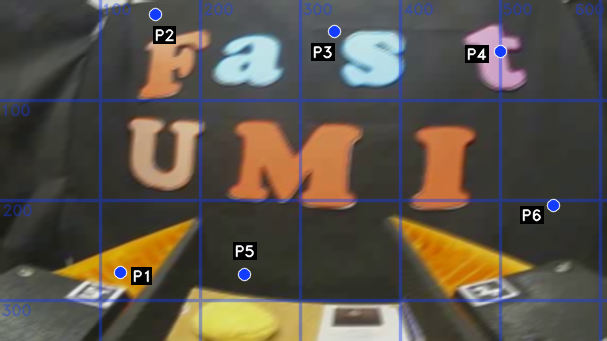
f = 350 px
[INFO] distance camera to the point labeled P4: 88.3 cm
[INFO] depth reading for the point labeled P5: 91.9 cm
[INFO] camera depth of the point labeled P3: 94.4 cm
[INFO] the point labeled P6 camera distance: 82.0 cm
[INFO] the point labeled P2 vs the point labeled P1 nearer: The point labeled P1
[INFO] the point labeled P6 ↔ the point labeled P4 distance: 55.9 cm
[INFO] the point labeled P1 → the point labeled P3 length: 99.4 cm
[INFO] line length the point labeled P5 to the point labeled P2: 101.8 cm
